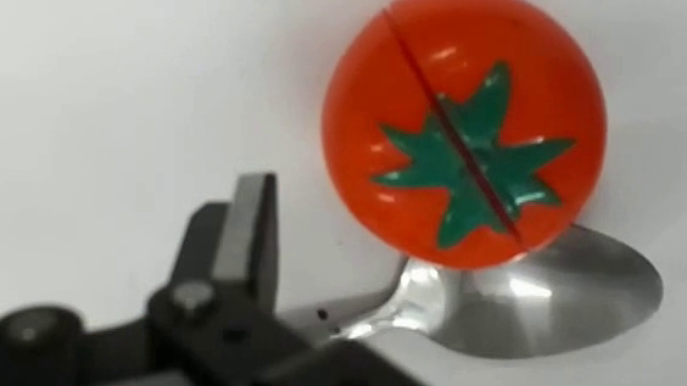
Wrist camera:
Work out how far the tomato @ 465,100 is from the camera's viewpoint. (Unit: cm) It's about 16 cm away.
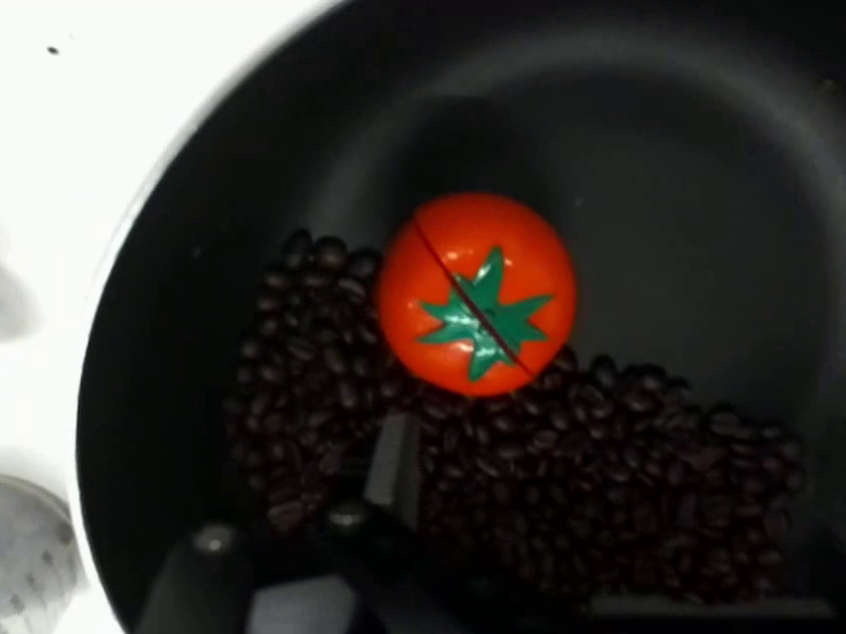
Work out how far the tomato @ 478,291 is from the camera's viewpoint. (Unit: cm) It's about 20 cm away.
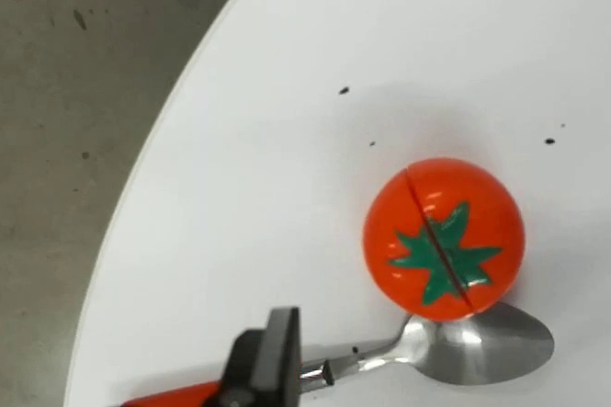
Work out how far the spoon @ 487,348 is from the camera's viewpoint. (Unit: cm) It's about 26 cm away.
